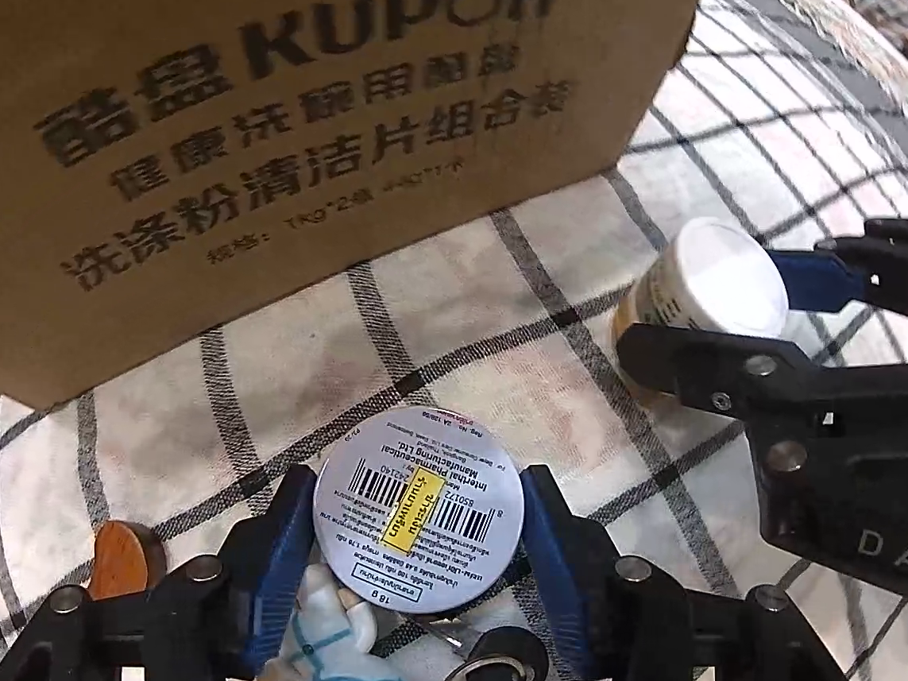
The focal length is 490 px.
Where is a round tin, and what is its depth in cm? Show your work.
Position in the image: (418, 520)
Edge pixels: (317, 481), (519, 537)
Size in pixels = √((519 − 317)² + (537 − 481)²) = 210 px
Real size ≈ 4.7 cm
Depth = focal length × real size ÷ size in pixels = 490 × 4.7 ÷ 210 = 11.0 cm
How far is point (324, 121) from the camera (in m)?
0.091
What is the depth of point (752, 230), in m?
0.165
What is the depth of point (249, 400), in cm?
13.6
